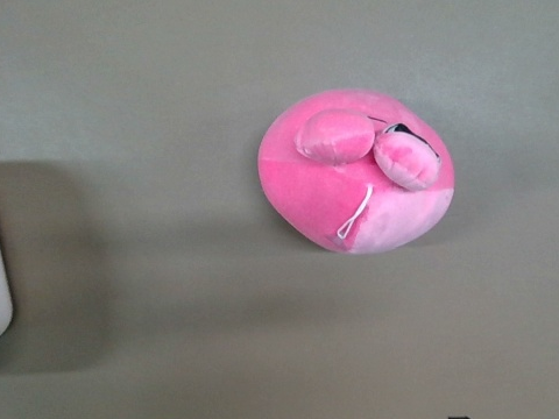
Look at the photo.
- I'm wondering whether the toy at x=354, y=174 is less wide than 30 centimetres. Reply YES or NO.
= YES
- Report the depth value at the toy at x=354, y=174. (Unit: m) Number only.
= 0.353
